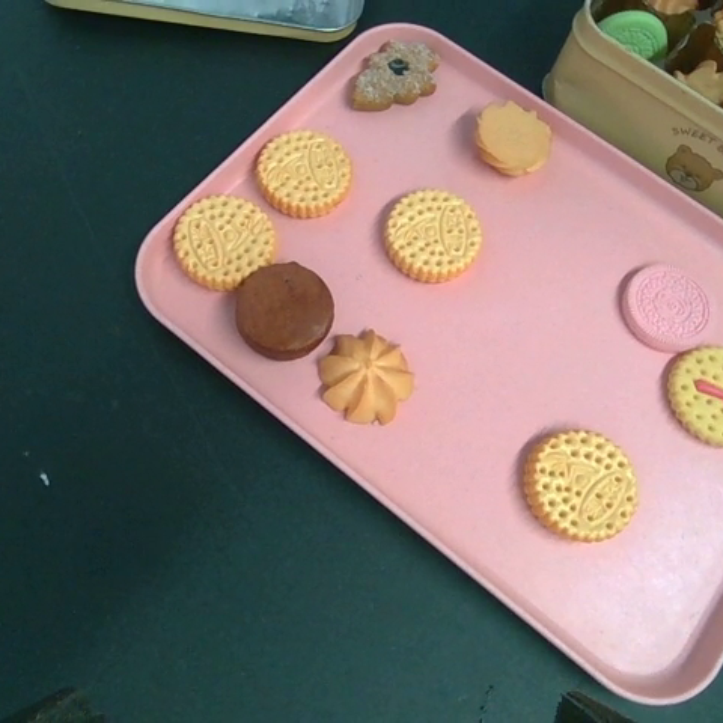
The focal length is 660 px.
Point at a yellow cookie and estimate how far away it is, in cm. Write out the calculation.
Pixel: (719, 383)
Edge pixels: (721, 348), (721, 446)
Apparent size = 446 - 348 = 98 px
Actual size ≈ 4.7 cm
Depth = focal length * actual size / apparent size = 660 * 4.7 / 98 = 31.7 cm
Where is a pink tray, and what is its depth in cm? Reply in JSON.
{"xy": [532, 365], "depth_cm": 30.6}
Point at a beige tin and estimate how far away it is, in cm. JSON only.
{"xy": [687, 139], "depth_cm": 31.1}
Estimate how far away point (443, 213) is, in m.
0.319
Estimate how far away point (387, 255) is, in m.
0.321
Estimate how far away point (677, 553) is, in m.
0.281
